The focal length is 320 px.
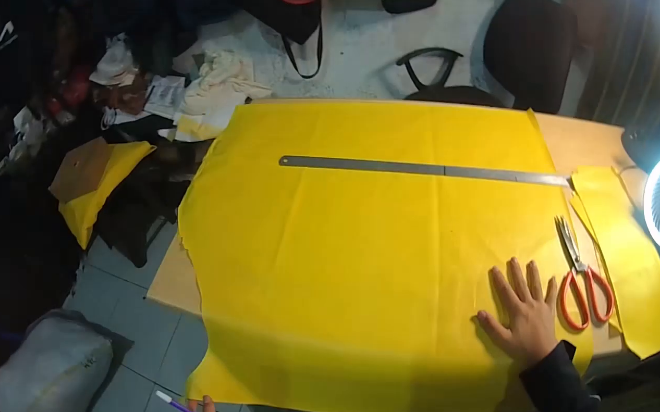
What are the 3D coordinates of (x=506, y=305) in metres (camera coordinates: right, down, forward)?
(0.258, 0.146, 0.399)

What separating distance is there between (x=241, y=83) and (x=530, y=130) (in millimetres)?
1295

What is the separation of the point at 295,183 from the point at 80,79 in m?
1.533

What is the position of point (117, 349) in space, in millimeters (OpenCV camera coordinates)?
(-896, 646, 1060)

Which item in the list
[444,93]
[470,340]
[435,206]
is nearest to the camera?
[470,340]

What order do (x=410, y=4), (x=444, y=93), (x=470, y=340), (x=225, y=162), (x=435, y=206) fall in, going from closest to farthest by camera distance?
1. (x=470, y=340)
2. (x=435, y=206)
3. (x=225, y=162)
4. (x=410, y=4)
5. (x=444, y=93)

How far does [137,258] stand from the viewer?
78.71 inches

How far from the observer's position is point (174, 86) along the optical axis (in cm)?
141.6

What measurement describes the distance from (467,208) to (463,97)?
1000mm

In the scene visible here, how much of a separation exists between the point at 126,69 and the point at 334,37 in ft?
3.583

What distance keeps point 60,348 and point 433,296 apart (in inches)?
52.88

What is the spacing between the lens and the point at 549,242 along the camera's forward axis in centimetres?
45.4

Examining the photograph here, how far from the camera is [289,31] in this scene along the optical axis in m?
1.201

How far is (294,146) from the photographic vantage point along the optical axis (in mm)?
677

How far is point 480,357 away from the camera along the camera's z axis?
0.371 meters

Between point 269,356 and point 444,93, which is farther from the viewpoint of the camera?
point 444,93

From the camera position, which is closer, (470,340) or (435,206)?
(470,340)

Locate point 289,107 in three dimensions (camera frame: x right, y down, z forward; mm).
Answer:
(-100, -250, 785)

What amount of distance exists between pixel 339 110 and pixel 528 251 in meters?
0.526

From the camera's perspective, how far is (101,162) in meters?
1.149

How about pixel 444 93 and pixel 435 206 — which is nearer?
pixel 435 206

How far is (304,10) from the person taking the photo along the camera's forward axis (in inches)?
41.68

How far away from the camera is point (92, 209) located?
109.2 cm
